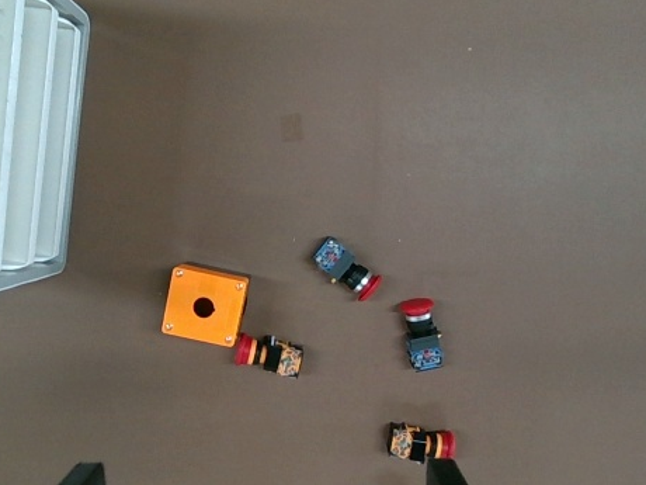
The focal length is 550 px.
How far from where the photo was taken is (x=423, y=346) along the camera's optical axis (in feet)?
2.009

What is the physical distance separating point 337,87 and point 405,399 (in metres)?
0.369

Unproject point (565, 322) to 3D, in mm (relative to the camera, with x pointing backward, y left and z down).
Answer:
(-646, -285, 95)

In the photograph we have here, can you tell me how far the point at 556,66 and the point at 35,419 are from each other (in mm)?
726

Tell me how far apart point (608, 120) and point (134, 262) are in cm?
56.2

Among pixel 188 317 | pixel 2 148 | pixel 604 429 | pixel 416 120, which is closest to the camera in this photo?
pixel 2 148

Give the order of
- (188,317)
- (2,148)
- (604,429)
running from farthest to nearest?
1. (604,429)
2. (188,317)
3. (2,148)

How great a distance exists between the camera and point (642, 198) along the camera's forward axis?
2.094 ft

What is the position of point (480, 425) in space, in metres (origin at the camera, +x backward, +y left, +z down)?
(-0.651, -0.190, 0.220)

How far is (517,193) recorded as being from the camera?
2.070ft

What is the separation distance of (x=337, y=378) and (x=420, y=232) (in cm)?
19.6

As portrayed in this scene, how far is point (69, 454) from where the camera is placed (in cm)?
62.9

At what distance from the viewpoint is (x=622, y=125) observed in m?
0.630

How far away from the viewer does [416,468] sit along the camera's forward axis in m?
0.651

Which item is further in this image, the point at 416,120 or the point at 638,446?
the point at 638,446

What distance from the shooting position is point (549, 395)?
0.652 m

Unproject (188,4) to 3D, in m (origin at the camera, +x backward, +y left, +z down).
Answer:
(-0.598, 0.147, -0.258)

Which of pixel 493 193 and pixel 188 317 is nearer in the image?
pixel 188 317

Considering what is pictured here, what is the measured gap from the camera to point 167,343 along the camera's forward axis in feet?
2.049

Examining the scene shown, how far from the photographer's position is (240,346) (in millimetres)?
599

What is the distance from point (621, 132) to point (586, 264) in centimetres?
15.4

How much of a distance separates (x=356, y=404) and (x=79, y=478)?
21.03 inches
